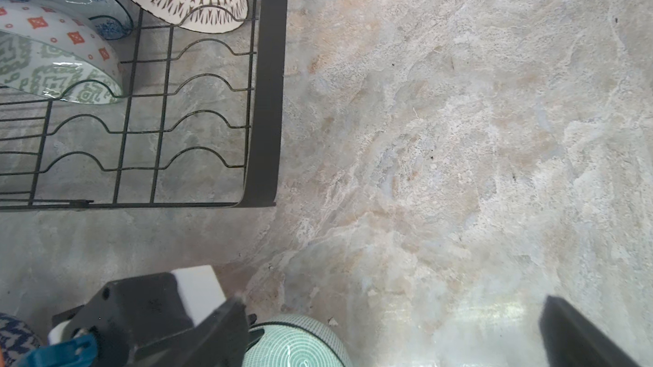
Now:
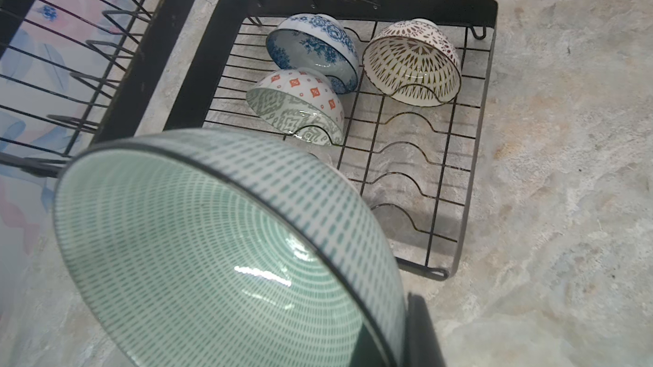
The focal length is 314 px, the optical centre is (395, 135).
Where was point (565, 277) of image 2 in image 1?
[390, 171]
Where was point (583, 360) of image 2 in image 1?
[413, 243]
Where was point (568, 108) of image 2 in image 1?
[376, 4]
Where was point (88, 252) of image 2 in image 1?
out of view
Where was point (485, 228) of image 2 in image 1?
[309, 147]
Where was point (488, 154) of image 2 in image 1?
[304, 70]
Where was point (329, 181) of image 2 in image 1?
moved
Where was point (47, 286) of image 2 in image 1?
out of view
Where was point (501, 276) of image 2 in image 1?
[330, 190]
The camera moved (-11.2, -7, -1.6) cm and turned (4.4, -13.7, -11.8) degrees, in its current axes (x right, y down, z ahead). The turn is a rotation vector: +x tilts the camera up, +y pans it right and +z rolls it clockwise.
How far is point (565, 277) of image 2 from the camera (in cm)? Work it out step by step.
In image 1: (390, 171)
Lens distortion: small, but non-square pixels can throw off triangulation
Estimated depth ≈ 30.9 cm
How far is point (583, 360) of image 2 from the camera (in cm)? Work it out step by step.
In image 1: (413, 243)
Lens distortion: small, but non-square pixels can throw off triangulation
Estimated depth ≈ 28.7 cm
